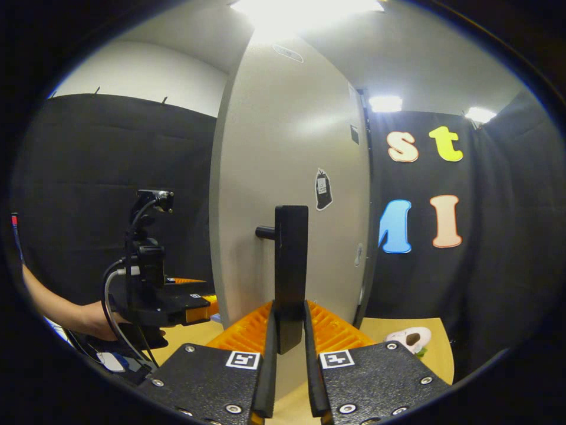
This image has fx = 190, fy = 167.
Prompt: nearer the camera? the surface at (194, 177) or the surface at (416, 257)
1: the surface at (416, 257)
2: the surface at (194, 177)
Response: 1

Prompt: Tell me the distance from the viewpoint to the surface at (420, 281).
1: 201.7 cm
2: 32.9 cm
3: 110.2 cm
4: 60.2 cm
Response: 4

Prompt: Verify: the surface at (203, 133) has smaller depth from the camera than the surface at (222, 281).
1: Yes
2: No
Response: 2

Prompt: Work out how far the surface at (194, 177) is from the surface at (427, 143).
1: 135.5 cm
2: 296.3 cm
3: 28.3 cm
4: 62.0 cm
Response: 1

Prompt: how far between the surface at (420, 281) and the surface at (222, 281)
1: 84.5 cm
2: 177.1 cm
Response: 1

